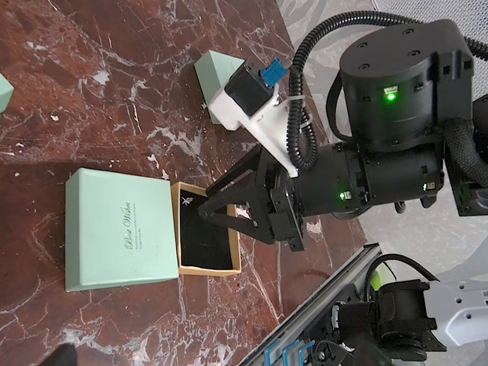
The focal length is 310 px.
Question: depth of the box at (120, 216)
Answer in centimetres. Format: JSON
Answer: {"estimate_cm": 27}

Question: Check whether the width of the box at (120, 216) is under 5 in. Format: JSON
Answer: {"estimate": true}

